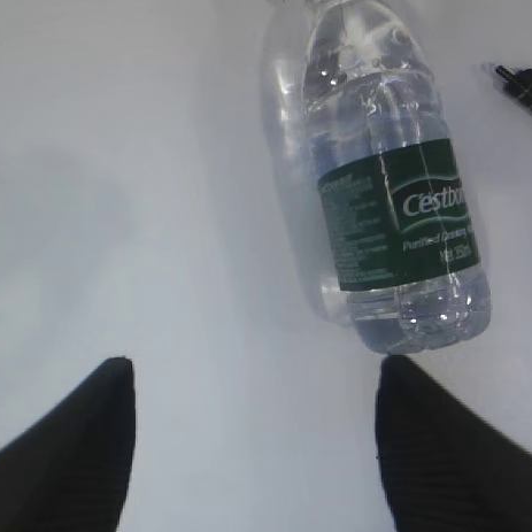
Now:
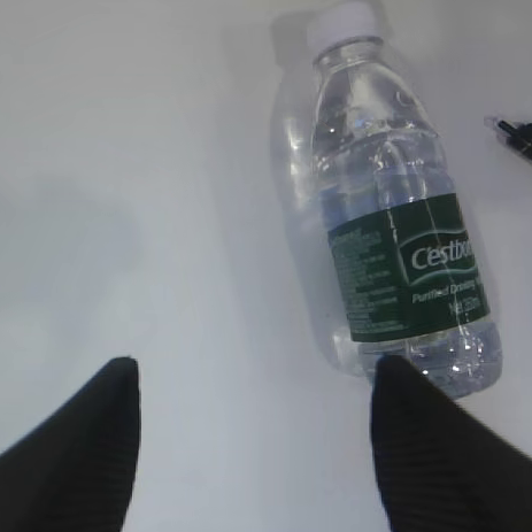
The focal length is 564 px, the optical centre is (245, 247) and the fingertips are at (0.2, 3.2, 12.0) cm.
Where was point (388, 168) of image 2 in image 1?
[382, 111]
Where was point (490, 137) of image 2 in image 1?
[487, 83]
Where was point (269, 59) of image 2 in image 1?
out of view
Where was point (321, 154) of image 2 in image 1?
[312, 98]
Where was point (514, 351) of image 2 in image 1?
[502, 300]
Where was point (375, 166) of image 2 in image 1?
[368, 109]
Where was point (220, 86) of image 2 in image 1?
[207, 26]
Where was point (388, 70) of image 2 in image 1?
[384, 7]
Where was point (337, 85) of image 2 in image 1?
[330, 24]
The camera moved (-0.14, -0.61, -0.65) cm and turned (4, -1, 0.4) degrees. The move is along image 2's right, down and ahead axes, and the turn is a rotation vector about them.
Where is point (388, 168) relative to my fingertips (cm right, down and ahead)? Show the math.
Match in image 1: (382, 111)
Lens distortion: small
Corrected for the turn = (382, 111) rotated by (-4, 1, -0.4) degrees = (390, 151)
Disparity in y = 151 - 168 = -17 px
Pixels from centre = 151 - 247 = -96 px
Depth = (focal length × move down - pixels from centre × move ahead) / disparity = (564 × (-0.61) - (-96) × (-0.65)) / (-17) = (-344.04 - 62.4) / (-17) = -406.44 / (-17) = 23.9 cm
Right of the camera = (x - centre x) × depth / focal length = (388 - 245) × 23.9 / 564 = 6.1 cm
Down from the camera = (y - centre y) × depth / focal length = (168 - 247) × 23.9 / 564 = -3.3 cm
From the fingertips = (right, down, depth) - fingertips = (6.1, -3.3, 23.9) - (0.2, 3.2, 12.0) = (5.9, -6.5, 11.9) cm
Would the fingertips close on that exact spot? no
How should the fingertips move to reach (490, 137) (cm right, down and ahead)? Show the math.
Match in image 1: (487, 83)
Lens distortion: small
Corrected for the turn = (487, 83) rotated by (-4, 1, -0.4) degrees = (493, 122)
Disparity in y = 122 - 137 = -15 px
Pixels from centre = 122 - 247 = -125 px
Depth = (focal length × move down - pixels from centre × move ahead) / disparity = (564 × (-0.61) - (-125) × (-0.65)) / (-15) = (-344.04 - 81.25) / (-15) = -425.29 / (-15) = 28.4 cm
Right of the camera = (x - centre x) × depth / focal length = (490 - 245) × 28.4 / 564 = 12.3 cm
Down from the camera = (y - centre y) × depth / focal length = (137 - 247) × 28.4 / 564 = -5.5 cm
From the fingertips = (right, down, depth) - fingertips = (12.3, -5.5, 28.4) - (0.2, 3.2, 12.0) = (12.1, -8.7, 16.4) cm
Would the fingertips close on that exact spot? no
